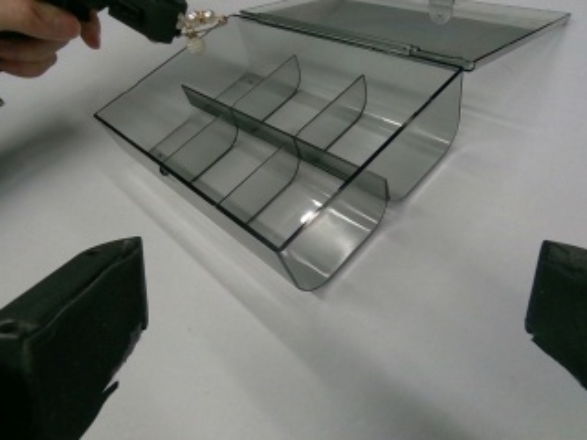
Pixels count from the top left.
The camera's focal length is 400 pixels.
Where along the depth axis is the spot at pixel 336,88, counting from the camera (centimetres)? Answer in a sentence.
Along the camera's viewing axis, the spot at pixel 336,88 is 26 centimetres out.
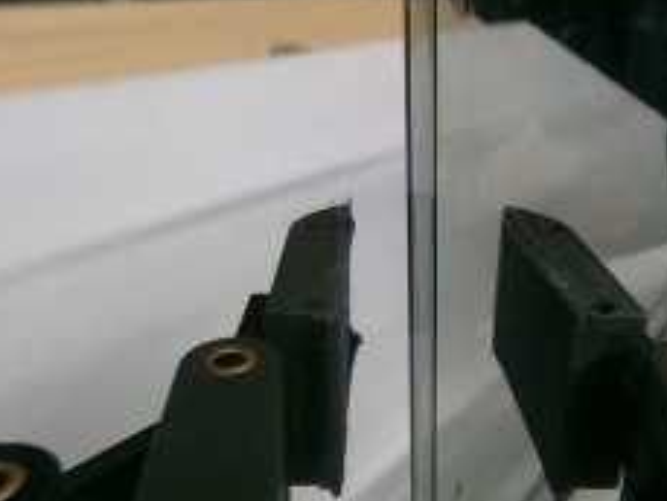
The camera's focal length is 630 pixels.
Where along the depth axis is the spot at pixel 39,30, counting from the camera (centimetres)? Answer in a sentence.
Along the camera's viewing axis, the spot at pixel 39,30 is 32 centimetres out.
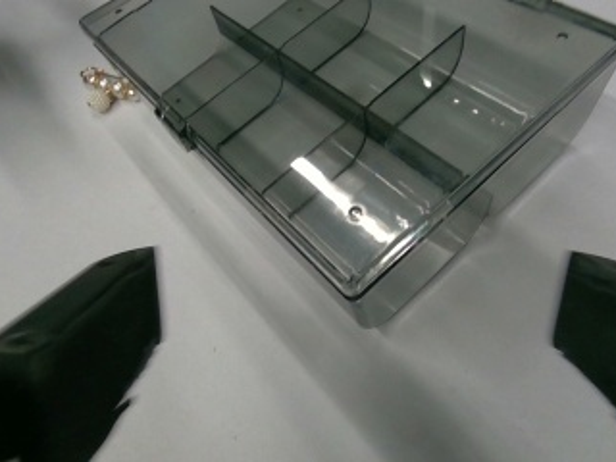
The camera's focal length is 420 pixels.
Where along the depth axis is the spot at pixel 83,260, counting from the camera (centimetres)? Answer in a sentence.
Along the camera's viewing axis, the spot at pixel 83,260 is 20 centimetres out.
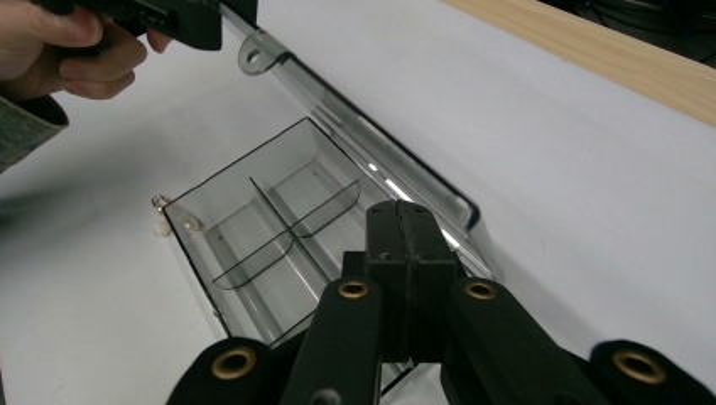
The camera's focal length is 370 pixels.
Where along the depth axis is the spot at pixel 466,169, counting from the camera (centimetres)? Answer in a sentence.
Along the camera's viewing axis, the spot at pixel 466,169 is 29 centimetres out.
